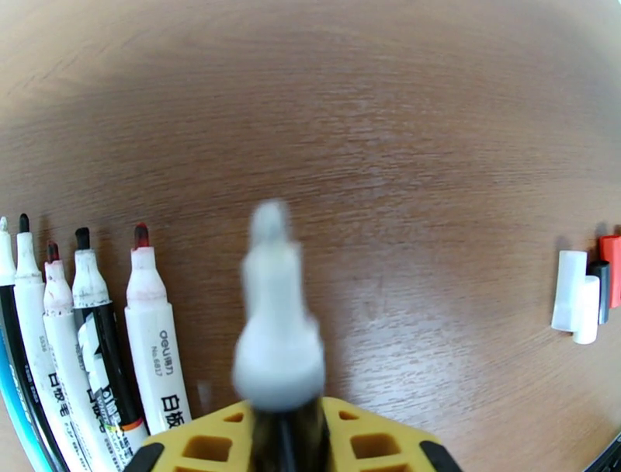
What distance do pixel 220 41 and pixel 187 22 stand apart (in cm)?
1.9

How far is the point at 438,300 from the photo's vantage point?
106 millimetres

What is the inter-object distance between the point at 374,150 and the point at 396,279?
44 mm

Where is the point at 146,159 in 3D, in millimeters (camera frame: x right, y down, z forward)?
(-50, -29, 99)

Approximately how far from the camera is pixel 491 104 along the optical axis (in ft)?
0.351

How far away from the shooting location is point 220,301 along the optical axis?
0.101 metres

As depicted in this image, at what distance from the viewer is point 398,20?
0.104 meters

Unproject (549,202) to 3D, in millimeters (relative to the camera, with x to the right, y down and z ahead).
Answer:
(114, -20, 110)

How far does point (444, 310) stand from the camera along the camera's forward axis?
0.106 meters

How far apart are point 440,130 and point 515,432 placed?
147 mm

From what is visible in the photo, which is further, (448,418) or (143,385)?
(448,418)

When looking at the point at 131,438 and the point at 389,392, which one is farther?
the point at 389,392

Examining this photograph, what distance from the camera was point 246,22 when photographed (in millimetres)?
100

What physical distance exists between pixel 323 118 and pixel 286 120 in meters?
0.012

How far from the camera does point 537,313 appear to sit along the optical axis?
11.0 cm

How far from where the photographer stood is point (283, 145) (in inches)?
4.00

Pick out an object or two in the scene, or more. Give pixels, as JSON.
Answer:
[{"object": "uncapped white pen", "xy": [275, 342]}]
